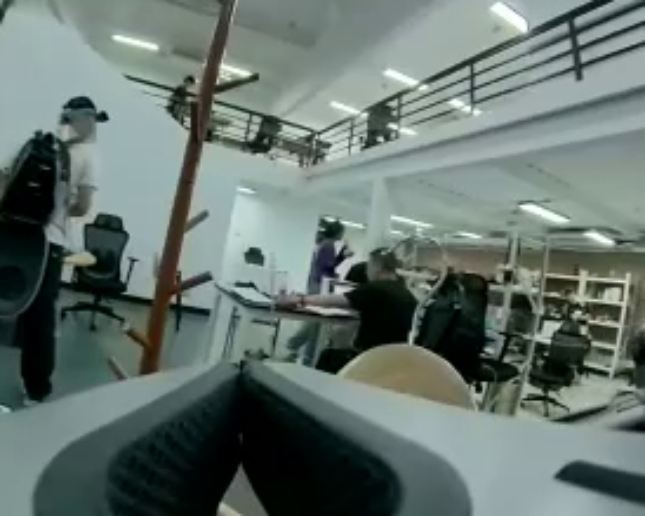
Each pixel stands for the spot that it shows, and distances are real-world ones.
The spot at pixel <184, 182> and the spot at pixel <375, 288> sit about 2.1 metres from each other.
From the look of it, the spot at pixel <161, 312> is 0.6 metres from the camera.
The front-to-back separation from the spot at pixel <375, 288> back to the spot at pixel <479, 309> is 0.8 metres.
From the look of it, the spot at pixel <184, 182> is 0.6 metres from the camera.
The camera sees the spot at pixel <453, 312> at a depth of 2.5 metres.
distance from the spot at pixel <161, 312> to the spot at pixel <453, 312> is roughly 2.2 metres
